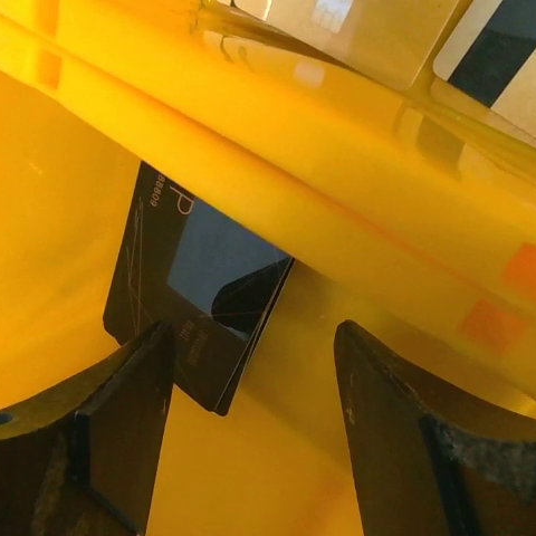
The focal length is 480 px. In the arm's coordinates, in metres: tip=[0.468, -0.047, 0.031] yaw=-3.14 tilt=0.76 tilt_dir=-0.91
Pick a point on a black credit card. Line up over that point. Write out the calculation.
Black credit card: at (201, 273)
Where the gripper would land: (258, 329)
Offset right in the image ≈ -0.021 m
Offset up in the image ≈ 0.016 m
Image right, in the arm's axes = (cos(yaw), sin(yaw)) = (cos(-3.14), sin(-3.14)) = (-1.000, -0.002)
Image up, in the arm's axes = (-sin(yaw), cos(yaw)) = (0.002, -1.000)
Move = offset right * image right + offset up * image up = -0.021 * (-1.000, -0.002) + 0.016 * (0.002, -1.000) = (0.021, -0.016) m
New position = tip + move = (0.468, -0.047) + (0.021, -0.016) = (0.489, -0.063) m
Length of the move = sqrt(0.021^2 + (-0.016)^2) = 0.026 m
Lined up already (within 0.02 m)? 0.026 >= 0.02, so no
